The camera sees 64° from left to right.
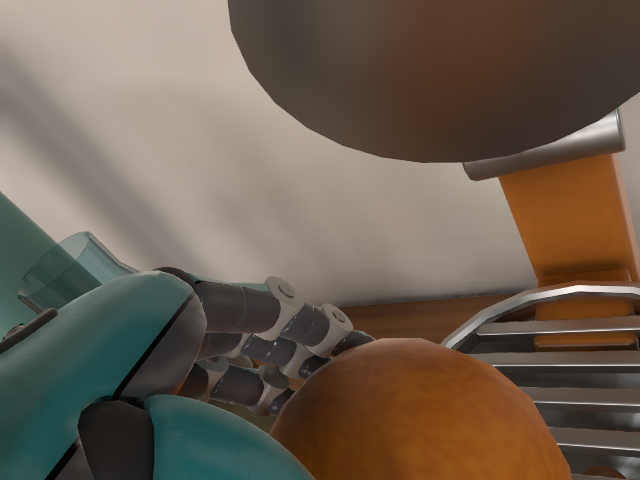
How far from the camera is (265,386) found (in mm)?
127

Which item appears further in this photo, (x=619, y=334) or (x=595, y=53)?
(x=619, y=334)

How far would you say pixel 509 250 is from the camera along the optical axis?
0.370 meters

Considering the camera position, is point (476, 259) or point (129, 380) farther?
point (476, 259)

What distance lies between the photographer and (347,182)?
0.372 m

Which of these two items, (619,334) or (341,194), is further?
(341,194)

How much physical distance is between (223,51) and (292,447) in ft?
0.930

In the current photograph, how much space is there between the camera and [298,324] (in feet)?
0.374

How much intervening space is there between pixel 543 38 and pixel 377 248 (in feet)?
1.102

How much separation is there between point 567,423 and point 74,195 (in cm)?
47.0

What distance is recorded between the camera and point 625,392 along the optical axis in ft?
0.444

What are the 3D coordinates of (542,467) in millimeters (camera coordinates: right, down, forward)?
(39, 40, 89)

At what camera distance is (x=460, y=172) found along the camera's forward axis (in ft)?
1.098

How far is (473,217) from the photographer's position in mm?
359

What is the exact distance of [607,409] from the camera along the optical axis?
13.7 cm

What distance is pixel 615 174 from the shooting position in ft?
0.486

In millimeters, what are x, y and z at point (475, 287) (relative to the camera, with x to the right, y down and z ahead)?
(125, 38, 410)

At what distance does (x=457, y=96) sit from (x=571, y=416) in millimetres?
119

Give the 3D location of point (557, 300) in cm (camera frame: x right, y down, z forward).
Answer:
(7.7, 2.0, 16.6)

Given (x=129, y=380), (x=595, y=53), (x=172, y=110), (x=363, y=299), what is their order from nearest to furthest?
(x=129, y=380)
(x=595, y=53)
(x=172, y=110)
(x=363, y=299)

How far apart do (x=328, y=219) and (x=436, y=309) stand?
0.116 meters

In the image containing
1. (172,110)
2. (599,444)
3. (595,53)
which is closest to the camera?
(595,53)
